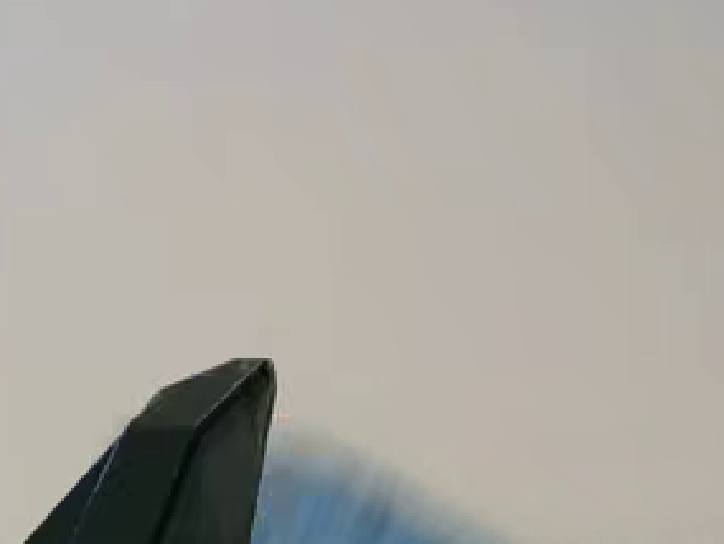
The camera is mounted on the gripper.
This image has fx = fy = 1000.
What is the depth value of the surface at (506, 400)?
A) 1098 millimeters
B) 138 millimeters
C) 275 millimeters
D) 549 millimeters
C

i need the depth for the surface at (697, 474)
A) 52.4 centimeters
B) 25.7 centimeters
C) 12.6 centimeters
B

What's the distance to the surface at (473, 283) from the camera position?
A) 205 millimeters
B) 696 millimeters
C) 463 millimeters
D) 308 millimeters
D

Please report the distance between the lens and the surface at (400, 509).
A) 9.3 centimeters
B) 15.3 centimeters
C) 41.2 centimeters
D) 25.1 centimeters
D

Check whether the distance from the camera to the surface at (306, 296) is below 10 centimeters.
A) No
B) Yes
A

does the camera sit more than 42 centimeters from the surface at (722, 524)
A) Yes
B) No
B

